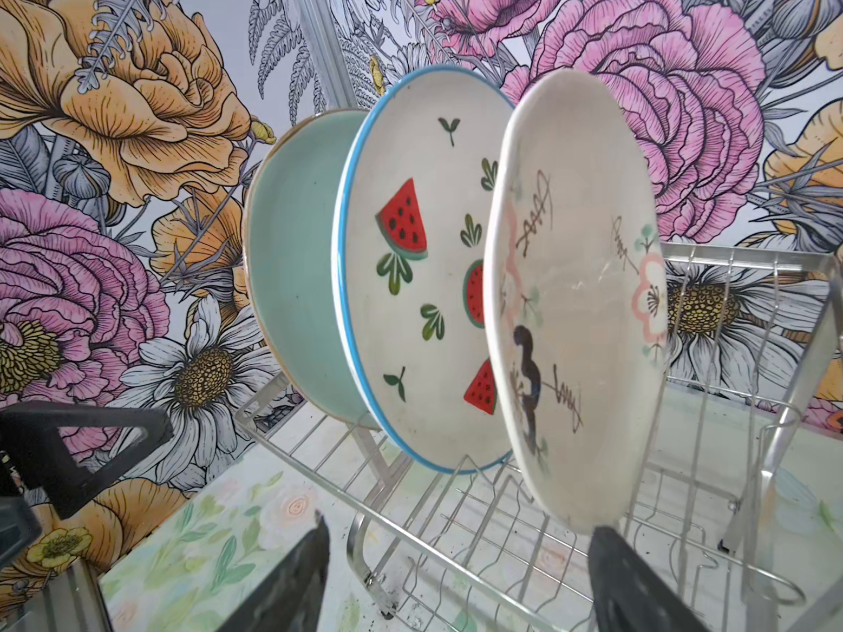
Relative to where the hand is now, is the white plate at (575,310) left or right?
right
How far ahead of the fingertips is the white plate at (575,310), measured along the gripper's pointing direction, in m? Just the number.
0.112
